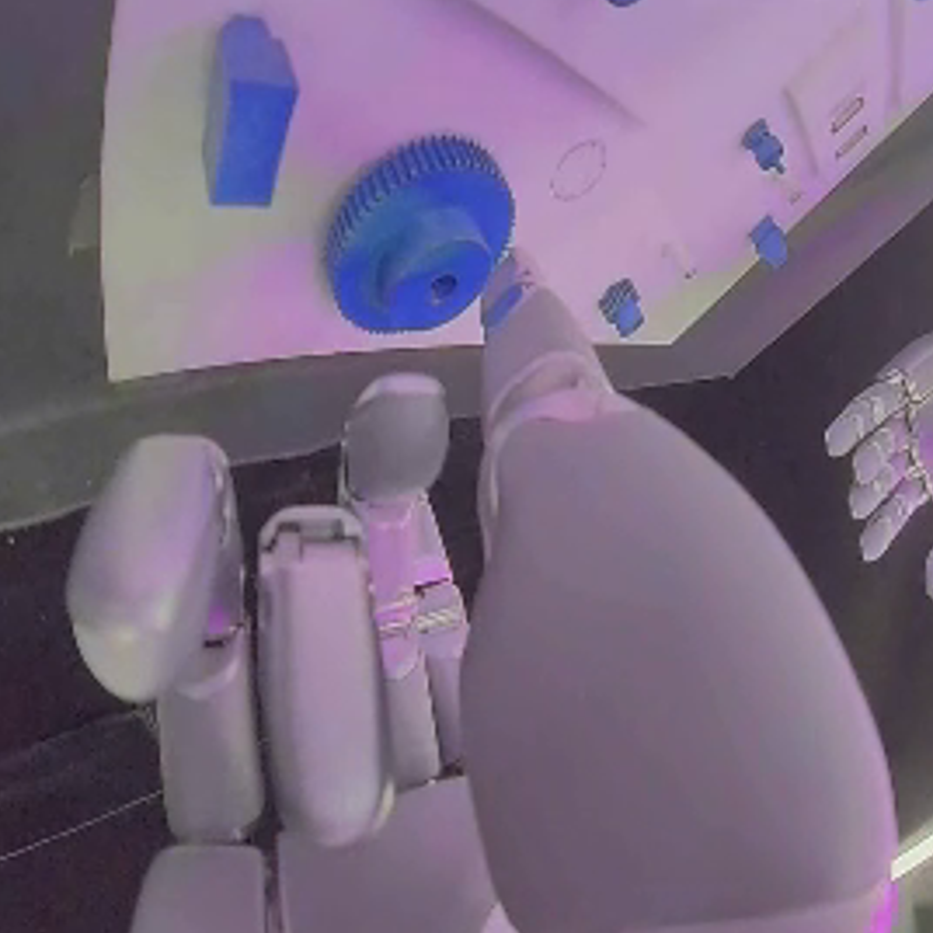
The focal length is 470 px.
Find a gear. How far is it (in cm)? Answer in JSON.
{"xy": [422, 234], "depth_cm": 11.9}
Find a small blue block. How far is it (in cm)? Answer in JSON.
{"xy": [248, 109], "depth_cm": 6.1}
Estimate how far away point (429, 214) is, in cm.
12.0
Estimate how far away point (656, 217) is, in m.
0.21
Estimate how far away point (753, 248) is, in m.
0.31
